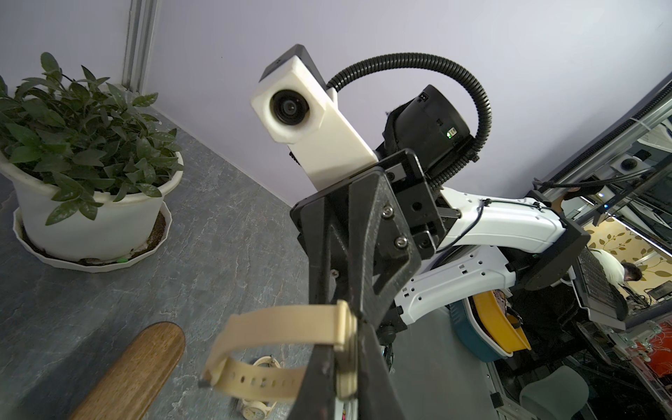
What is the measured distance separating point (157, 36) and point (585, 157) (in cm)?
105.6

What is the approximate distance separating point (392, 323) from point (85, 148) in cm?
44.8

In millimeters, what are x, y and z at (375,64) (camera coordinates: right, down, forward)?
(22, -78, 138)

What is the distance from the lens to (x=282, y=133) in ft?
0.393

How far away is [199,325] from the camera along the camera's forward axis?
356 mm

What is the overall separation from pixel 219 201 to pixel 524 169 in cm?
74.8

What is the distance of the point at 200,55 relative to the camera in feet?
1.932

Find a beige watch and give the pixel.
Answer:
(277, 327)

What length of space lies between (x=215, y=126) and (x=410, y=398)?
2.553ft

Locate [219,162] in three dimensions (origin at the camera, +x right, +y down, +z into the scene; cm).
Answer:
(-31.2, -11.0, 62.1)

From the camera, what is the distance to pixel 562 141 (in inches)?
21.89

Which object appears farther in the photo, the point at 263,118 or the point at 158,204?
the point at 158,204

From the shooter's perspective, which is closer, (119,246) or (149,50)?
(119,246)

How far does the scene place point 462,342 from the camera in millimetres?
726

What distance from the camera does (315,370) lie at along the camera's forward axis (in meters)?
0.068

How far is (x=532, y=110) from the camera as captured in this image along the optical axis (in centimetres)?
53.8

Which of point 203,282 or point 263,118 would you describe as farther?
point 203,282

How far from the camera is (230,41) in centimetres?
56.6
